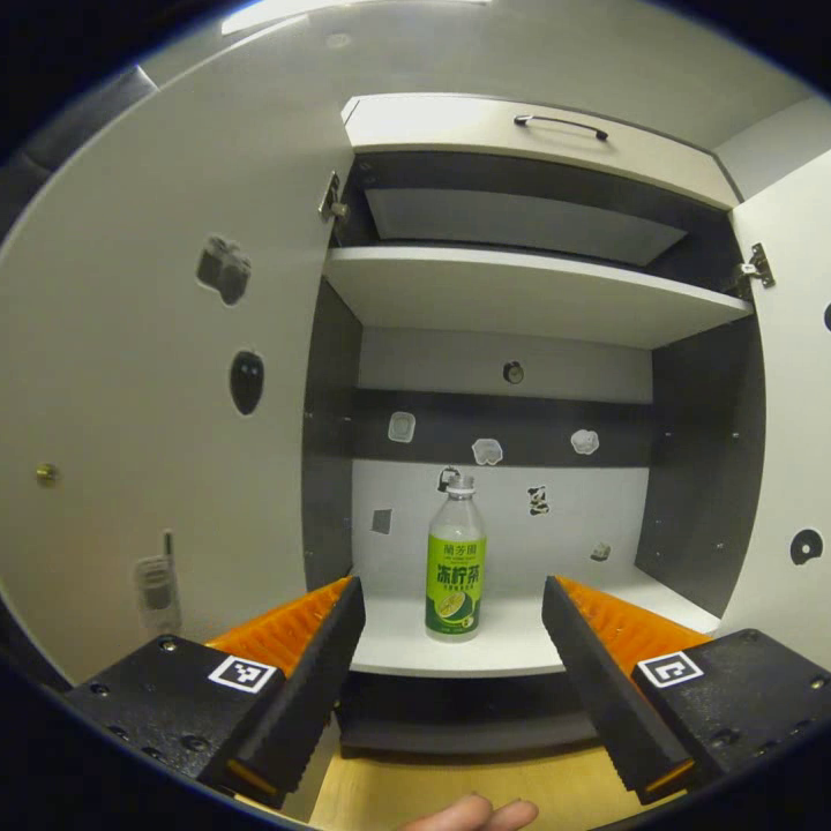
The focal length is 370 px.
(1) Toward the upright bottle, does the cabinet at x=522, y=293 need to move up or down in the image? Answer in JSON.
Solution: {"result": "down"}
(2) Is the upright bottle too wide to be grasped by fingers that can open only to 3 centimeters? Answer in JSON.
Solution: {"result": true}
